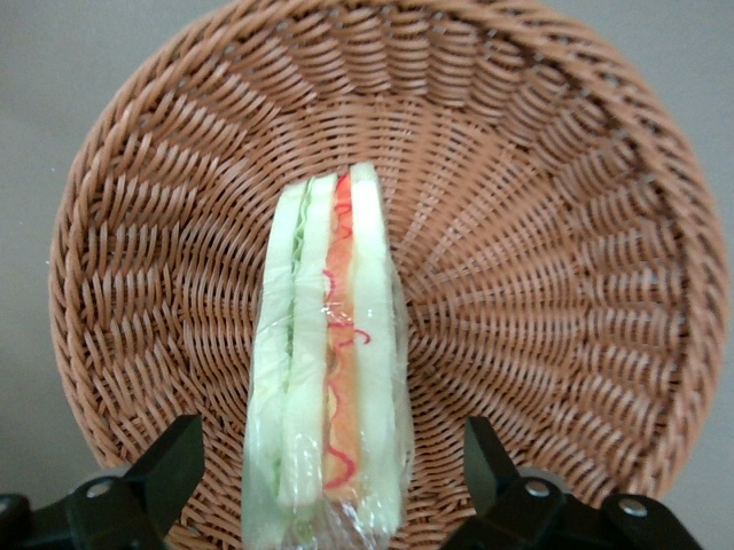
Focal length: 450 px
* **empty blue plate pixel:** No empty blue plate visible
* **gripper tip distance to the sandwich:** 1.1 inches
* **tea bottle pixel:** No tea bottle in this image
